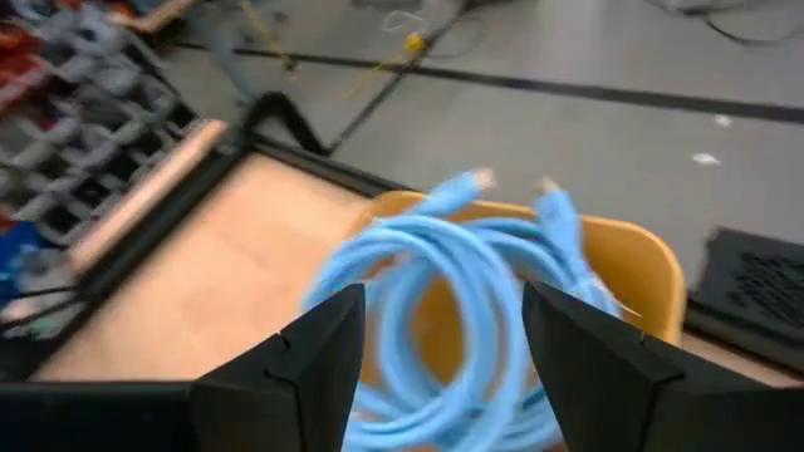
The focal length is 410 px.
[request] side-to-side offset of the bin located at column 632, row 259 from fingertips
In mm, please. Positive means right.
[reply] +110
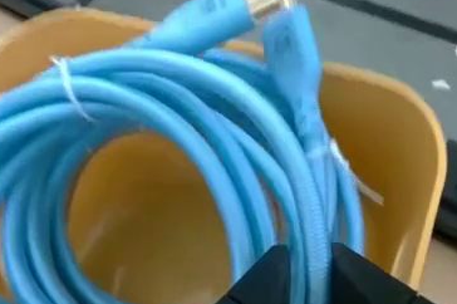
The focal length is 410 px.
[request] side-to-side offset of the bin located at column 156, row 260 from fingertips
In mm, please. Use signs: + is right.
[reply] -65
